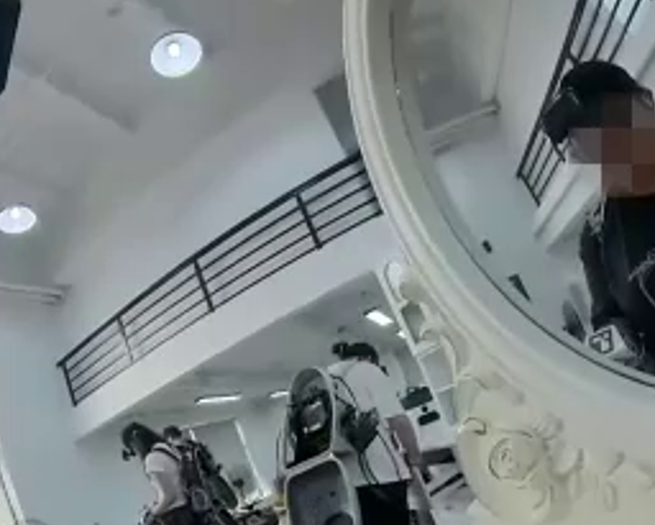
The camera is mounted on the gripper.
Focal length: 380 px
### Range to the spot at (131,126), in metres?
5.028

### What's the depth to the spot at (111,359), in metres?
4.971

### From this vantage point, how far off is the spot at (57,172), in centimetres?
501.0

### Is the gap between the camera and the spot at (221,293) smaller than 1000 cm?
Yes

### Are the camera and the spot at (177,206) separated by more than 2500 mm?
Yes

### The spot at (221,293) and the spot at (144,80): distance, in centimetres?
278.3

